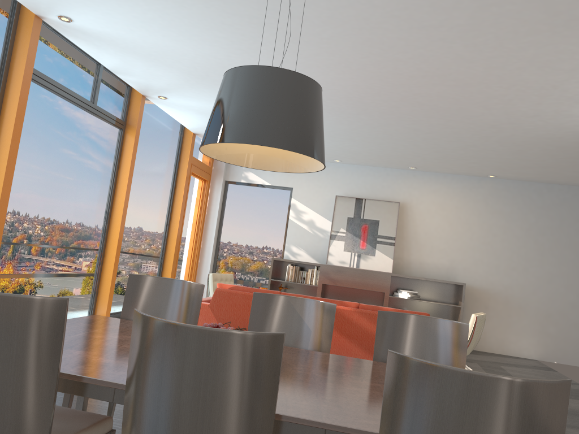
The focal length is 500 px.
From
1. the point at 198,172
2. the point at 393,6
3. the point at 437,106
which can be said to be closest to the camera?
the point at 393,6

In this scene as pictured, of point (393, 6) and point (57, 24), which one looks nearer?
point (393, 6)

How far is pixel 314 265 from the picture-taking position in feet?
31.1

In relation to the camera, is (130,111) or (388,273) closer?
(130,111)

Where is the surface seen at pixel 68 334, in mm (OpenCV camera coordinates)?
(-991, 549, 2251)

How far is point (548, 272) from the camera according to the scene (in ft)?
29.3

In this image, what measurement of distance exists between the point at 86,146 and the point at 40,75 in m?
1.14

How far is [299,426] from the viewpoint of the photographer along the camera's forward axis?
1.52 metres

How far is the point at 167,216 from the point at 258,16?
16.8ft

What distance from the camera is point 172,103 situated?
7.15 m

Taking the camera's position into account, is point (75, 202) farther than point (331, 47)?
Yes

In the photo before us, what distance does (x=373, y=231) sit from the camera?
9278mm

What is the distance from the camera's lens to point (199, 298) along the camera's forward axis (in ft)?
9.51

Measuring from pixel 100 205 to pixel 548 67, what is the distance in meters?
5.35

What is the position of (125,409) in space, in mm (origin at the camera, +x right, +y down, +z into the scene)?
(-491, 592, 1504)

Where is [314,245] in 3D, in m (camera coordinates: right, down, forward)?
(0.47, 0.64, 9.68)

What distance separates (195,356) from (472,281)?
8593mm

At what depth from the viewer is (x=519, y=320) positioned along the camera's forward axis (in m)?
8.90

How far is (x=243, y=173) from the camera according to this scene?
1008 cm

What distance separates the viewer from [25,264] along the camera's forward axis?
5.29 m

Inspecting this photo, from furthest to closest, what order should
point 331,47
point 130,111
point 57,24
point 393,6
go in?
point 130,111 > point 57,24 > point 331,47 > point 393,6

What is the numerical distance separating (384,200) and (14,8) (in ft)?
22.1

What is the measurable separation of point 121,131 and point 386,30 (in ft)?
13.5
